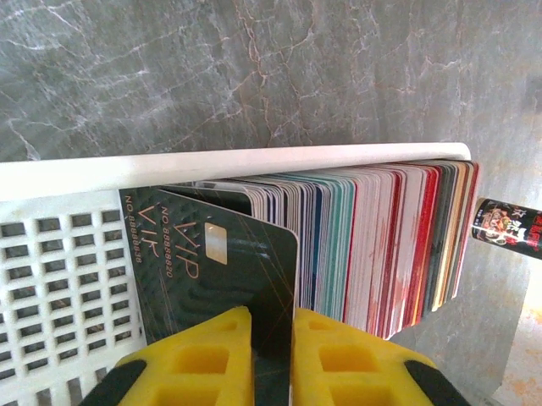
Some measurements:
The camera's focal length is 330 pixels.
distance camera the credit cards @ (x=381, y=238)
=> 13.6 centimetres
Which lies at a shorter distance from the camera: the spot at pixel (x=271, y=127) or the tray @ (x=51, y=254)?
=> The tray @ (x=51, y=254)
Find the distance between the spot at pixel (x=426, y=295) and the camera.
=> 17.3 centimetres
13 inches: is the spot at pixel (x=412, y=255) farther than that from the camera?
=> No
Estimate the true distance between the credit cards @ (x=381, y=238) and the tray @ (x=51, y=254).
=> 12.2 centimetres
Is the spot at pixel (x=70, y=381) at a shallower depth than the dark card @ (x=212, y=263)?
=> No
